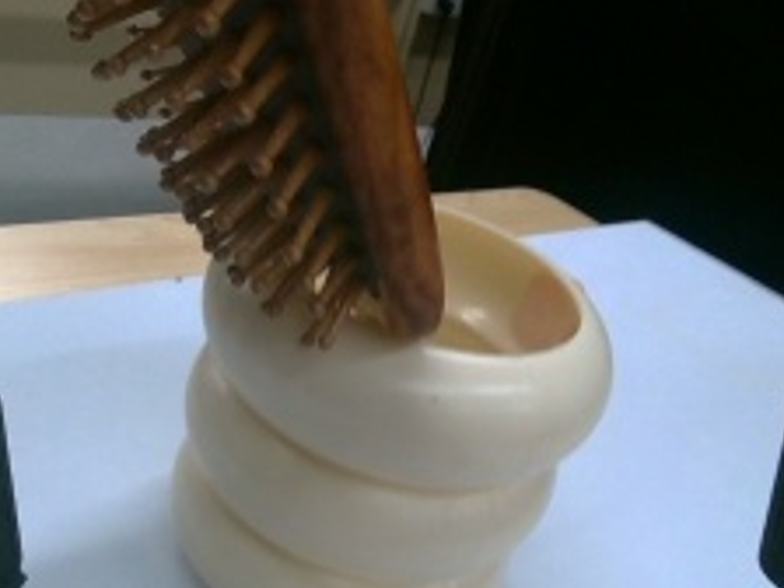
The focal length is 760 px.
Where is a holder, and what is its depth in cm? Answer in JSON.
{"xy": [379, 463], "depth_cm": 16.7}
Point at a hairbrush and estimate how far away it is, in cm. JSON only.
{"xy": [302, 148], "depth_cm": 11.8}
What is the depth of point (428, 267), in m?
0.134
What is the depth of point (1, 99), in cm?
131.3
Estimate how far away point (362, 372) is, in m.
0.159
